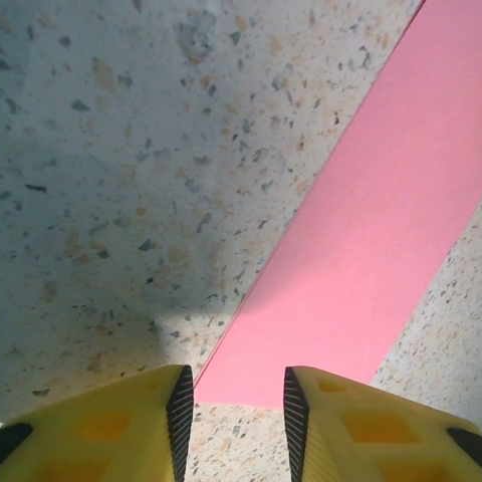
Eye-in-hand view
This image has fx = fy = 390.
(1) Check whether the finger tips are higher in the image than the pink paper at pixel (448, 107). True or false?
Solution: False.
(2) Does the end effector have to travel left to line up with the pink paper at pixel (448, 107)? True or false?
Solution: False.
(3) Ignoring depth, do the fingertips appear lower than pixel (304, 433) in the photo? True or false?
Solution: False.
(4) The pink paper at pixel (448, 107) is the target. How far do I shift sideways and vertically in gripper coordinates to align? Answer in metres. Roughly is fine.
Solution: right: 0.07, then up: 0.05
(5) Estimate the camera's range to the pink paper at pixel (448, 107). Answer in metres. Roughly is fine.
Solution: 0.12
